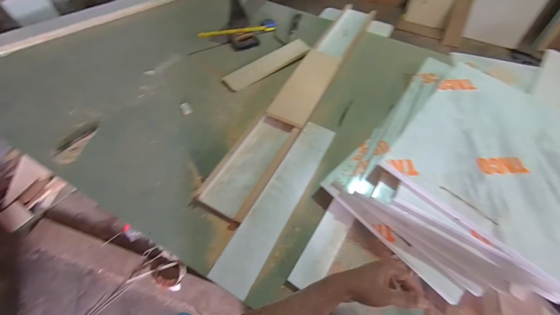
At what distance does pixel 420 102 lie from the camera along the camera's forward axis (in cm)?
70.4

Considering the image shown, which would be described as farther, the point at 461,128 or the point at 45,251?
the point at 45,251

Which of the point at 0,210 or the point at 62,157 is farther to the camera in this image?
the point at 0,210

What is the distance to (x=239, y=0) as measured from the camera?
53.18 inches

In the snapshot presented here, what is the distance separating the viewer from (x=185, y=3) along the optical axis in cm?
137.0

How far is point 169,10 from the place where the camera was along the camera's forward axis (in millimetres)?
1348

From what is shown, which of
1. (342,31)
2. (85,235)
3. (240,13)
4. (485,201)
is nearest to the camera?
(485,201)

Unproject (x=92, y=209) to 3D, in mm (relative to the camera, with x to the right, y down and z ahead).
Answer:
(-1204, 332, 1529)

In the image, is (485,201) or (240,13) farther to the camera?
(240,13)

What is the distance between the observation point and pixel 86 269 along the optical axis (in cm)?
137.9

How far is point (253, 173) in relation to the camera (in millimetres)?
719

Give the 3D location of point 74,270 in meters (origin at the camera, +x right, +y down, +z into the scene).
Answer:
(-1.183, 0.650, 1.372)

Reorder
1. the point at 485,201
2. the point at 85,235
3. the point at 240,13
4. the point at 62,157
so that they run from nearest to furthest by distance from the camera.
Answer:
the point at 485,201 → the point at 62,157 → the point at 240,13 → the point at 85,235

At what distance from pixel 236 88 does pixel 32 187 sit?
167.7 cm

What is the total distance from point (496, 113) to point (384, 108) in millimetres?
305

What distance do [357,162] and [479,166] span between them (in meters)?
0.277

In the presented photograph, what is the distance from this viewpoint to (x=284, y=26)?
120.9 centimetres

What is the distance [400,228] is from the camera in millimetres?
568

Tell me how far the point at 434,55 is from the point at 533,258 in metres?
0.976

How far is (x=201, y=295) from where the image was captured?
1.284m

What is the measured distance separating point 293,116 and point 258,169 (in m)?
0.215

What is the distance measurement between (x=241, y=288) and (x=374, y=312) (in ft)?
1.008

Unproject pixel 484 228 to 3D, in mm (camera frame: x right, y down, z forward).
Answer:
(425, 148, 496)
